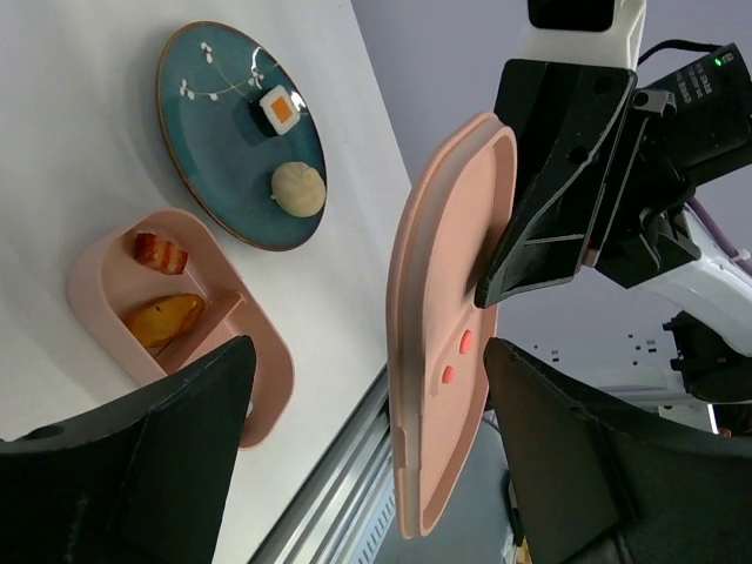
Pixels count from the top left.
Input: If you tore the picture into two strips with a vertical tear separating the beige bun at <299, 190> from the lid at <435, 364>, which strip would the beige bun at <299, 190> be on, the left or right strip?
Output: Left
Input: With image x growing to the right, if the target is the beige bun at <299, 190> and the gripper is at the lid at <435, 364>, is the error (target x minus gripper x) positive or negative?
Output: Negative
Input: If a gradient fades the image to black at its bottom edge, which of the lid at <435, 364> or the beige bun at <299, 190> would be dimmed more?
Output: The lid
